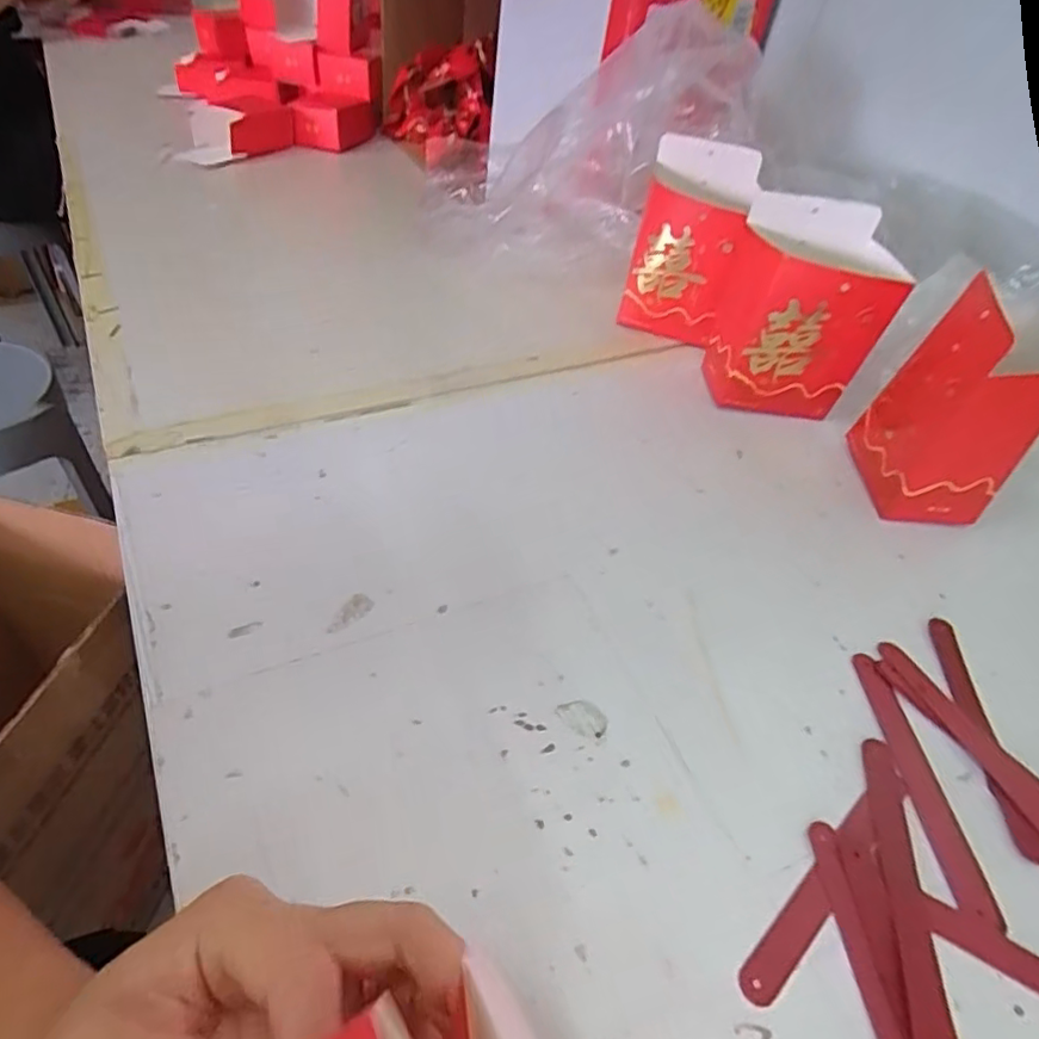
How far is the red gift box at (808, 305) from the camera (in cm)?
48.8
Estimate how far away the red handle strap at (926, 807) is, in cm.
31.7
